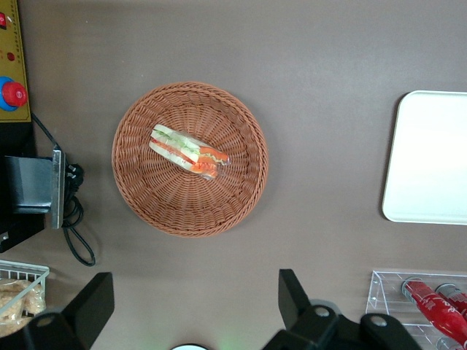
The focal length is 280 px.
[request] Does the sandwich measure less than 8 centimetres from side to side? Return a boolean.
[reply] True
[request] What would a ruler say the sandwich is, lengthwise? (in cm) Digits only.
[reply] 14.2
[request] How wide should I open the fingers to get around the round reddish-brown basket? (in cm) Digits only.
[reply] 29.4
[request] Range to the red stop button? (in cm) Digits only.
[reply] 50.7
